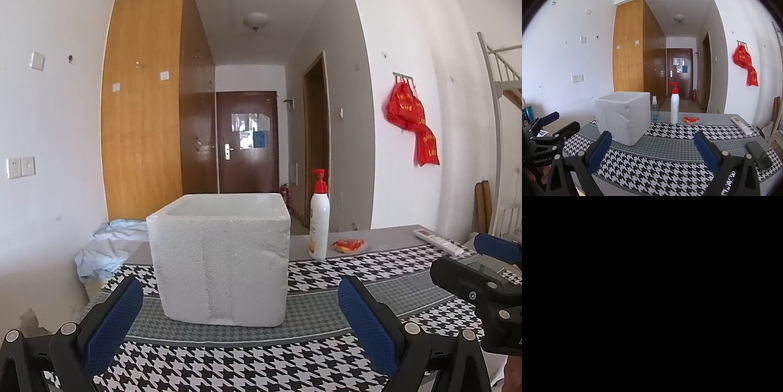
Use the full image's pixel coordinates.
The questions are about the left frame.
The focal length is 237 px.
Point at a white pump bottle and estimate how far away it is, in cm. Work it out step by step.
Pixel: (319, 223)
Opposite edges: (317, 261), (321, 168)
Size in the image = √((321 - 317)² + (261 - 168)²) = 93 px
True size ≈ 20.2 cm
Distance from the camera = focal length · true size / size in the image = 237 · 20.2 / 93 = 51.5 cm
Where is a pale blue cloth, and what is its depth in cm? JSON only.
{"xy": [111, 246], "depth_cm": 118.3}
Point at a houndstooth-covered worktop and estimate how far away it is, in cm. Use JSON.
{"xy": [238, 375], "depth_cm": 21.8}
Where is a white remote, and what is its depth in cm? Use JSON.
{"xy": [438, 240], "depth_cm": 47.8}
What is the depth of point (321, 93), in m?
2.559
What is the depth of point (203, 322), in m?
0.308
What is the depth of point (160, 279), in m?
0.297
